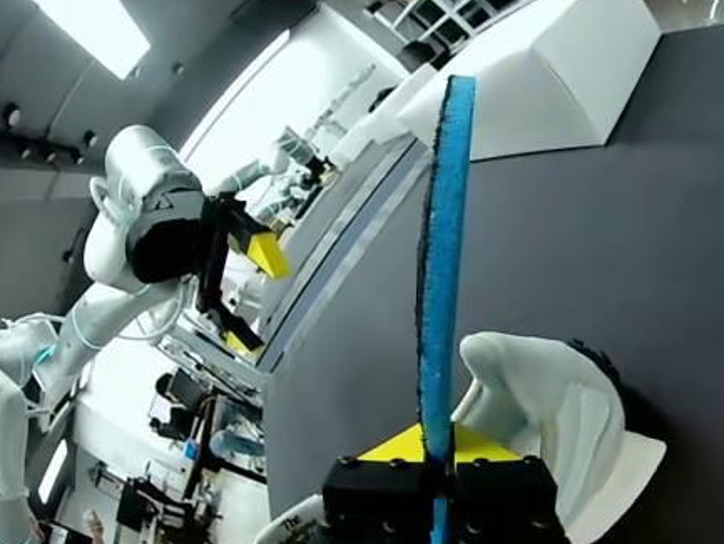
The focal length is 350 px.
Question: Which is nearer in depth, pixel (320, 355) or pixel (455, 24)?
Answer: pixel (320, 355)

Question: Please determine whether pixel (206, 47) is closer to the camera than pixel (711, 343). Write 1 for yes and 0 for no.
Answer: 0

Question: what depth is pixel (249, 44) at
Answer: 3.84 metres

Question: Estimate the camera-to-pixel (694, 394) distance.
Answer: 0.12 metres

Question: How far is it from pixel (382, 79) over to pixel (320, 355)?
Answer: 4.52 metres

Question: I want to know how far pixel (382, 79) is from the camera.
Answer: 4.23 metres

